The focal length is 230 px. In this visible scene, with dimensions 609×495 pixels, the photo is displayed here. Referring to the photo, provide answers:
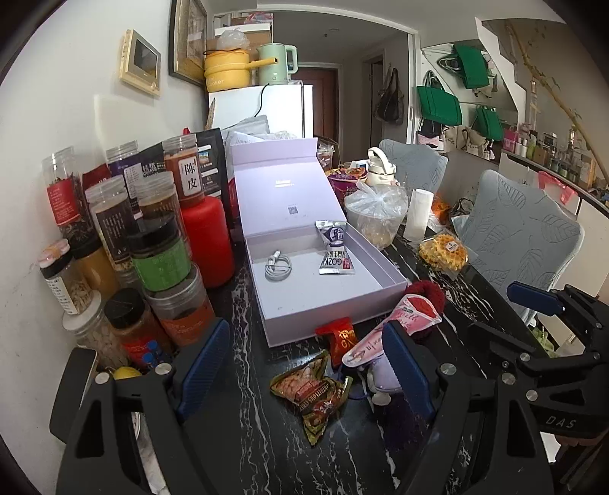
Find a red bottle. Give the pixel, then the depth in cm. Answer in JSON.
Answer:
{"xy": [207, 239], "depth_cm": 36.1}

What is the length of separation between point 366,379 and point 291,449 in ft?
0.426

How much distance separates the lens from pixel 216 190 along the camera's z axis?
0.453m

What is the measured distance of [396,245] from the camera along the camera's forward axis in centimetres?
53.1

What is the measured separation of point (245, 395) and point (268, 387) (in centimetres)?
3.1

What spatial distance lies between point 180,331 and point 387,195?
49.1 cm

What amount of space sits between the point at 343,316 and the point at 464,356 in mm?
205

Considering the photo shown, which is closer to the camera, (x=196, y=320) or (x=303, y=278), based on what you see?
(x=196, y=320)

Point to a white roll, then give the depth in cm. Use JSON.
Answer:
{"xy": [418, 213], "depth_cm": 50.0}

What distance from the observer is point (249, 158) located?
542 mm

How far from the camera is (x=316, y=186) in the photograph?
53.9 cm

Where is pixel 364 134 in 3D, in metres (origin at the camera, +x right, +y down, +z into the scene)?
(0.890, -1.811, 3.007)

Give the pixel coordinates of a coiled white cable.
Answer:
(277, 266)

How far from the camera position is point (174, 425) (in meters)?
0.046

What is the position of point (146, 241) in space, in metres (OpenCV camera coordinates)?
(-0.165, -0.017, 0.205)

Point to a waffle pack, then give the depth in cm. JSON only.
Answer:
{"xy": [443, 251], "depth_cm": 41.4}

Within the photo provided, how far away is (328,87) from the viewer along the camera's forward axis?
125.74 inches

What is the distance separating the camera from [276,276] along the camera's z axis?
16.71 inches

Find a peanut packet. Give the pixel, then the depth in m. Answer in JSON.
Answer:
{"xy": [312, 392], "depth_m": 0.210}

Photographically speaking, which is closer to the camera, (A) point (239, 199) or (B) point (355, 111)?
(A) point (239, 199)

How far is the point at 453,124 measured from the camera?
1514 mm

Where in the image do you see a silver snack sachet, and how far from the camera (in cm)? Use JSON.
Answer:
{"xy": [335, 251], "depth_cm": 44.4}

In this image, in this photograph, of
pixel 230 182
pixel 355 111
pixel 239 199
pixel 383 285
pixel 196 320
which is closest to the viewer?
pixel 196 320
